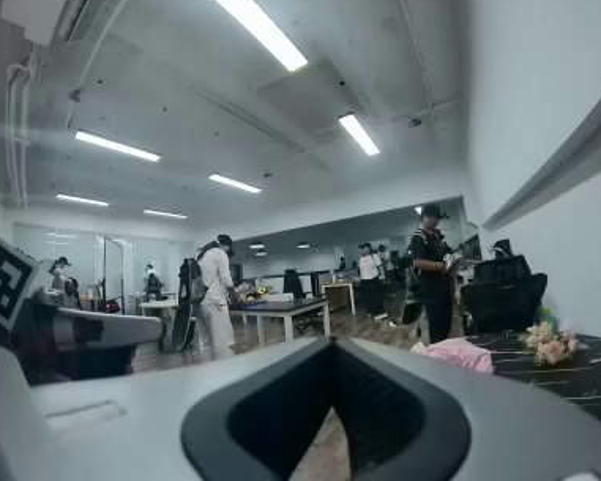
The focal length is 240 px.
What margin of depth does the spot at pixel <412, 213> have over the spot at pixel <352, 119>?
Answer:
approx. 2.10 m
Is the camera more than 4.1 m away from the spot at pixel <164, 93>? Yes or no?
Answer:
no
How far is the spot at pixel <341, 70> from me, looking through this camera?
Answer:
approx. 2.40 m
